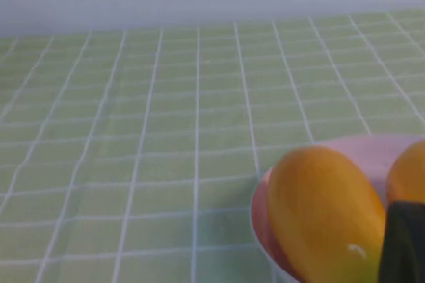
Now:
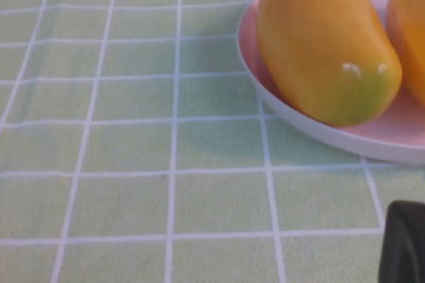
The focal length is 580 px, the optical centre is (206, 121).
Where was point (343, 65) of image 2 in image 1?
[349, 247]
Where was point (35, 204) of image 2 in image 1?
out of view
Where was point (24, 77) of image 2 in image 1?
[51, 255]
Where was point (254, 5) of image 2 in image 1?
[265, 182]
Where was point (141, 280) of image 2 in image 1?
out of view
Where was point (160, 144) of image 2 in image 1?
out of view
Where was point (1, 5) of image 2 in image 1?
[32, 185]
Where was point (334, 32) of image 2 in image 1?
[337, 211]
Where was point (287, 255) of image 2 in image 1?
out of view
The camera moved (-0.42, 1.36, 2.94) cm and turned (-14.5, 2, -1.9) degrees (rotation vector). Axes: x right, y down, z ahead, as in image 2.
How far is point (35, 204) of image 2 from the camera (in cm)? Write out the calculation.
Same point in image 1: out of view, so can't triangulate
Estimated depth ≈ 28.1 cm
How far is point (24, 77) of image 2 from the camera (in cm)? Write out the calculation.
Same point in image 1: (51, 255)
Lens distortion: small
With the camera's turn undone = (51, 255) rotated by (14.5, -2, 1.9) degrees = (31, 101)
Parallax in y = 101 − 77 = 24 px
Pixels from centre = 101 − 121 = -20 px
Depth = (focal length × move down − pixels from centre × move ahead) ÷ parallax = (580 × 1.36 − (-20) × 2.94) ÷ 24 = (788.8 − (-58.8)) ÷ 24 = 847.6 ÷ 24 = 35.3 cm
